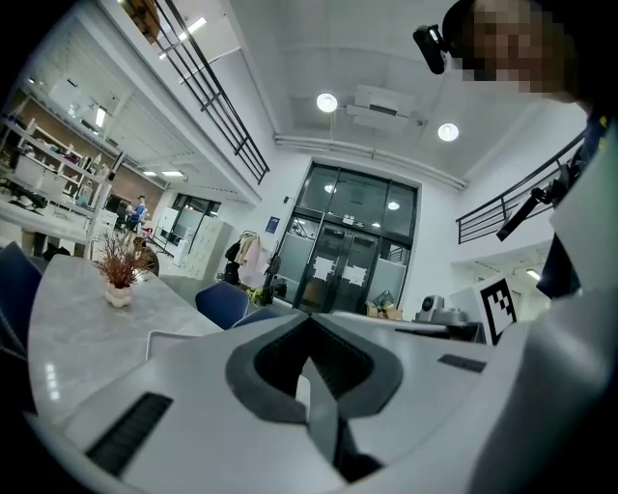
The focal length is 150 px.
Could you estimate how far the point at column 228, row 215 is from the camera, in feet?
13.2
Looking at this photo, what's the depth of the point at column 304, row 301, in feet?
11.6
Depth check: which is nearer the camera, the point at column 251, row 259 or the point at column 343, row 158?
point at column 251, row 259
